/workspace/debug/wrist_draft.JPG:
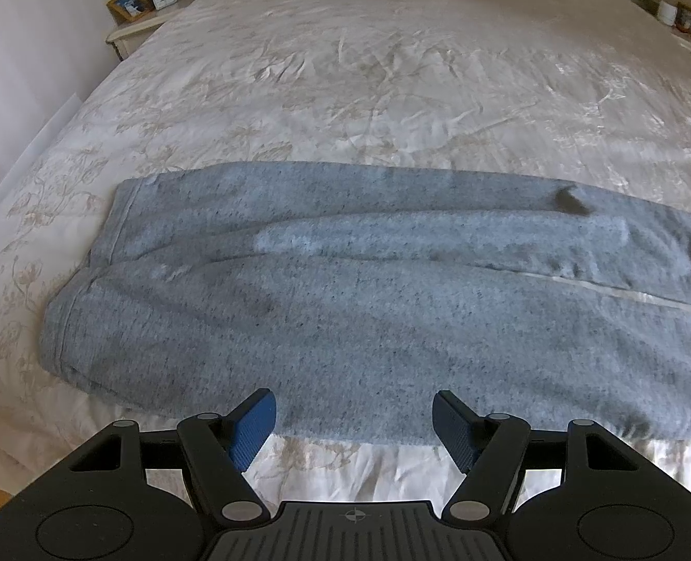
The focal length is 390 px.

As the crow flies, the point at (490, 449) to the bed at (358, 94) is 0.564 meters.
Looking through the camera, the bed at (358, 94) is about 0.539 meters away.
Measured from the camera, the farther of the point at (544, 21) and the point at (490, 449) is the point at (544, 21).
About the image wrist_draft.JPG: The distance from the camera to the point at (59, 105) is 1.131 meters.
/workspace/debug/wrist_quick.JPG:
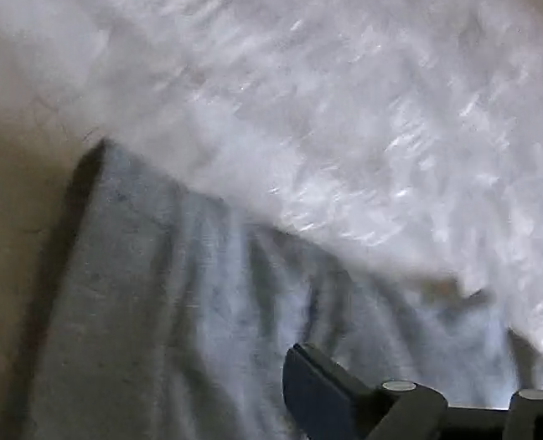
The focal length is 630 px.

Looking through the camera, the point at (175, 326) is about 0.209 meters away.
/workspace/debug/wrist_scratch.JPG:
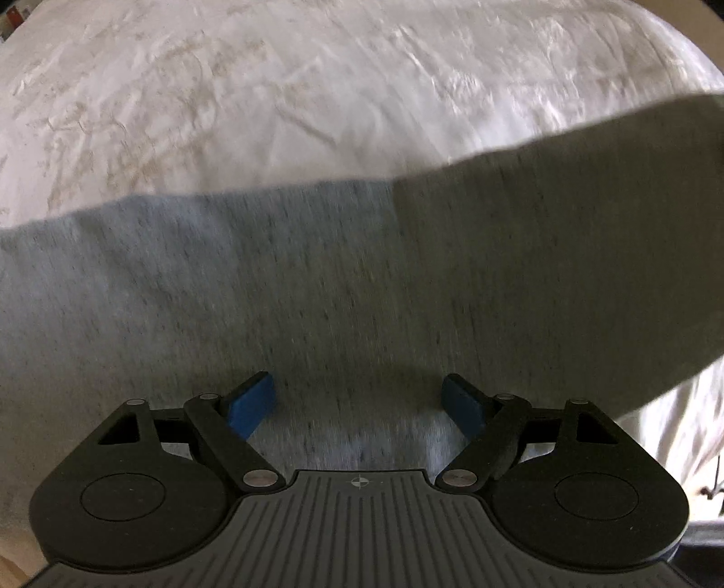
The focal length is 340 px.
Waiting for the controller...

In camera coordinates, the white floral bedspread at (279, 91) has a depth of 0.204 meters.
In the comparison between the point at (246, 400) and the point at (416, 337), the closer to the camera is the point at (246, 400).
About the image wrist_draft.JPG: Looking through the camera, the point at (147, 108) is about 0.591 meters away.
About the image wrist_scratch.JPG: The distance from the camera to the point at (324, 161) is 0.189 meters.
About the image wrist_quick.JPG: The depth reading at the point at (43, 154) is 0.212 meters.
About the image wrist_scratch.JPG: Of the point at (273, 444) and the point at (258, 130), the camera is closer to the point at (273, 444).
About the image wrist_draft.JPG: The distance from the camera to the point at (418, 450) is 0.277 meters.
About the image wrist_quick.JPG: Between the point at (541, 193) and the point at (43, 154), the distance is 0.476 meters.
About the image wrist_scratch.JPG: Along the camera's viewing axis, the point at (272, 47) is 0.219 meters out.
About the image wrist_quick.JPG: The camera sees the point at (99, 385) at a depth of 0.183 meters.
